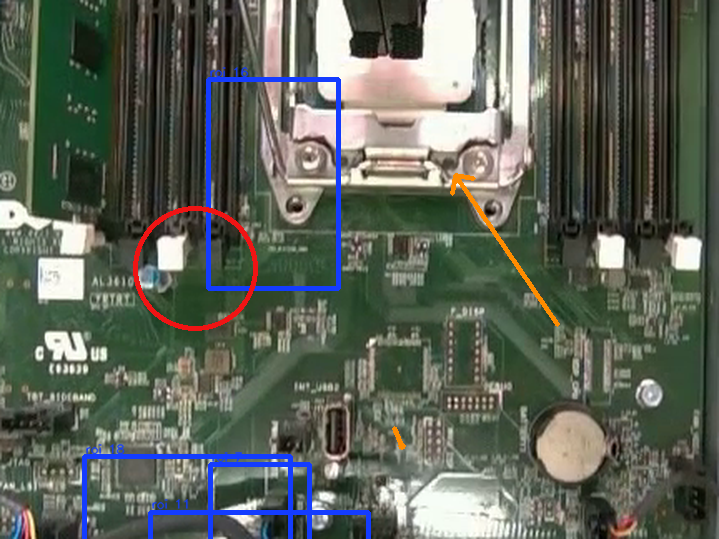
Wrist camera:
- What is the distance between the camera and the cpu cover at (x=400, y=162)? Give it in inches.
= 7.2
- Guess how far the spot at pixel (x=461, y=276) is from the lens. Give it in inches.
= 7.4
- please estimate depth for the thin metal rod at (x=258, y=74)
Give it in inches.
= 7.5
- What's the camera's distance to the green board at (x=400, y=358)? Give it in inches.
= 7.4
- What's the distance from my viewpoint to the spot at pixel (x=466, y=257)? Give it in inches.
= 7.4
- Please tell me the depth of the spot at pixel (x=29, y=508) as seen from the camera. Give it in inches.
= 7.6
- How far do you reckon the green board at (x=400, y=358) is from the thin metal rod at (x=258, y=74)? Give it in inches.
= 3.5
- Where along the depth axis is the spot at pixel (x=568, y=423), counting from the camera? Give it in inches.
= 7.0
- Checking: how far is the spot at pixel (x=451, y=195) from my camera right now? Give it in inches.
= 7.4
